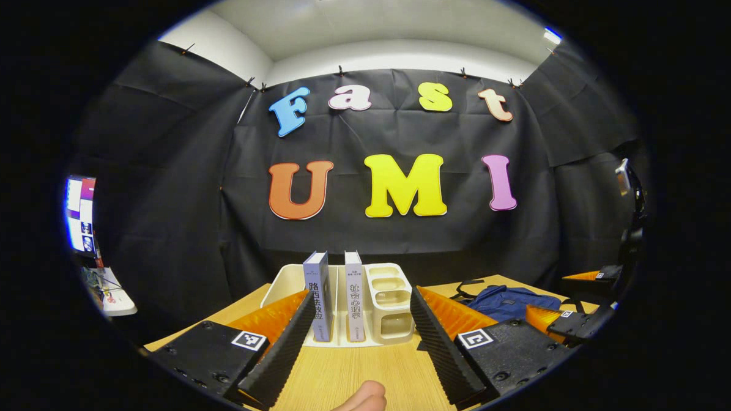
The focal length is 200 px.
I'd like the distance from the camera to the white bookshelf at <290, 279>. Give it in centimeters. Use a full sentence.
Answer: Relative to the camera, the white bookshelf at <290, 279> sits at a depth of 50.5 centimeters.
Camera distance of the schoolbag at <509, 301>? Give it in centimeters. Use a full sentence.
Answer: The camera is separated from the schoolbag at <509, 301> by 37.1 centimeters.
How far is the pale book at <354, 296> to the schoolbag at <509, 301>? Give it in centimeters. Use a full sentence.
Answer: A straight line from the pale book at <354, 296> to the schoolbag at <509, 301> would be 45.2 centimeters long.
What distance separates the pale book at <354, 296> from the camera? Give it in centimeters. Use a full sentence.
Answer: Measured from the camera, the pale book at <354, 296> is 35.8 centimeters away.
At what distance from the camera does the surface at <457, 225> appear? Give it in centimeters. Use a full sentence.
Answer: The camera is separated from the surface at <457, 225> by 73.1 centimeters.
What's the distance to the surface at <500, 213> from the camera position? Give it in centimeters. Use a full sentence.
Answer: The distance from the camera to the surface at <500, 213> is 70.5 centimeters.
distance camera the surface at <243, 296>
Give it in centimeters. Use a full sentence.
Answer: The surface at <243, 296> has a depth from the camera of 73.0 centimeters.
